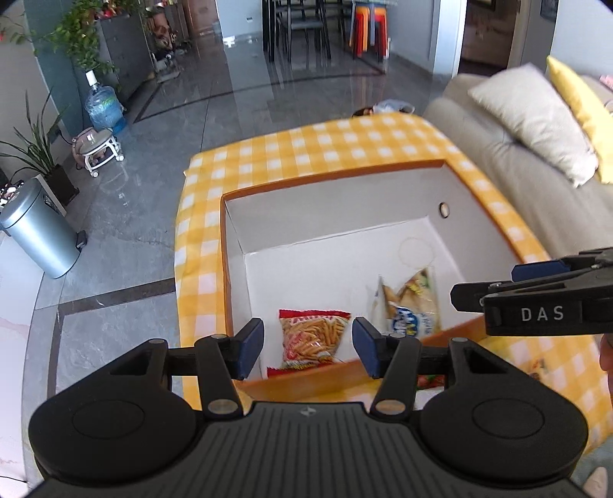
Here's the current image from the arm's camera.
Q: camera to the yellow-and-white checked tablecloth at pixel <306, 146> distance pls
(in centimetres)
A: About 55.2 cm.
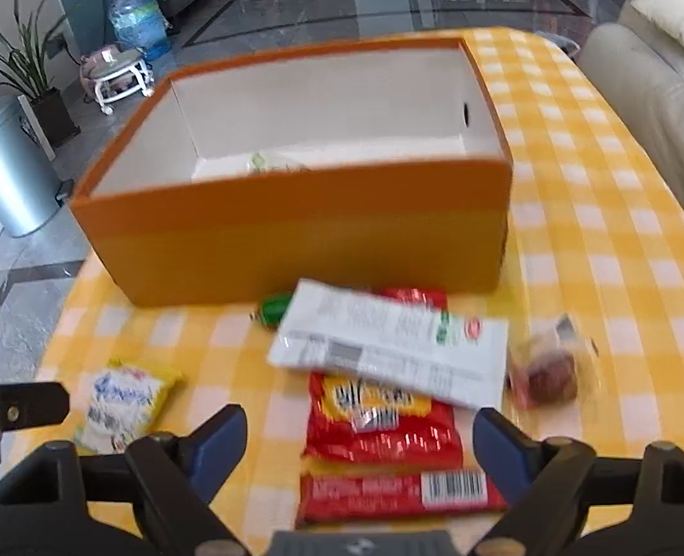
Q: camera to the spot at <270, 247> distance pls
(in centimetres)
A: About 30.6 cm.
